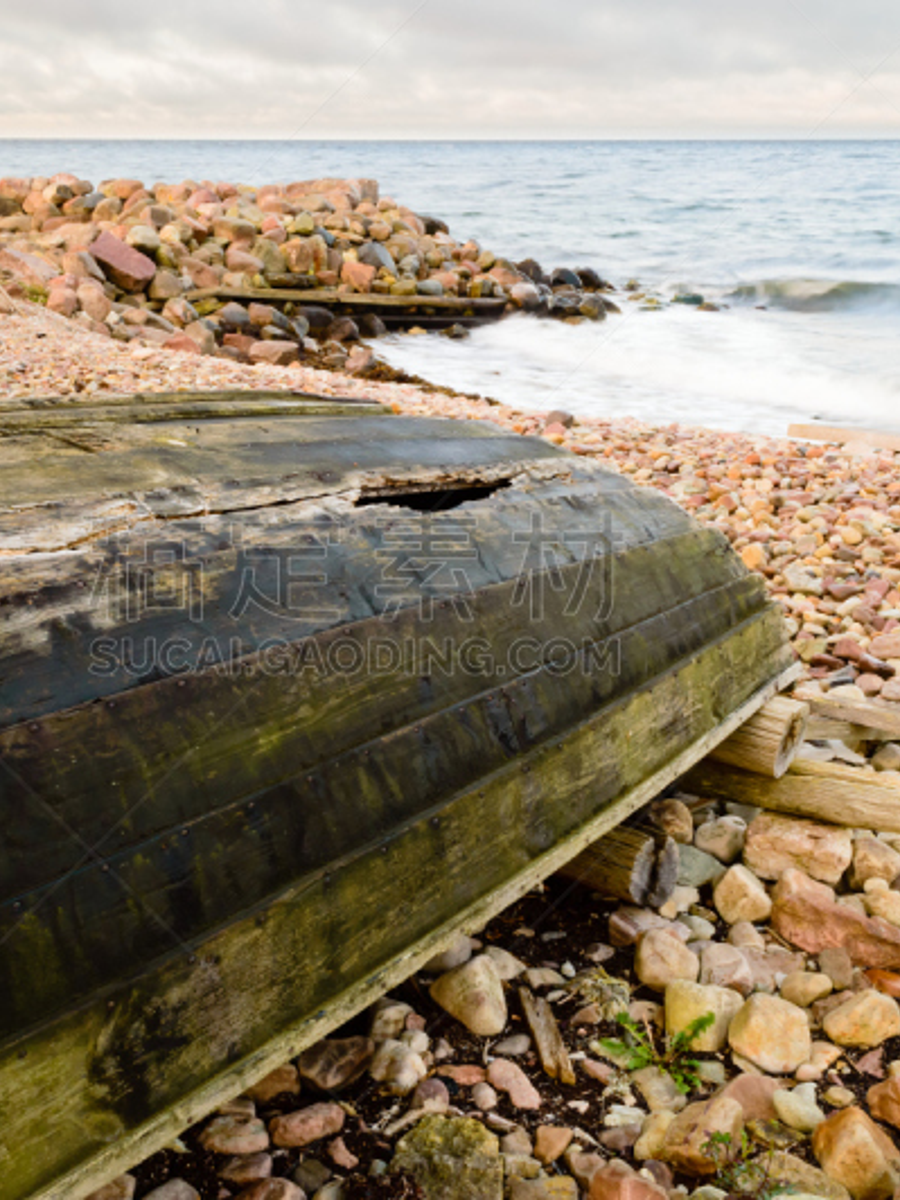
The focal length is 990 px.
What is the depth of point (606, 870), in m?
2.78
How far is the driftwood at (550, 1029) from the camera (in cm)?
235.4
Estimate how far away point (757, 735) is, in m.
3.18
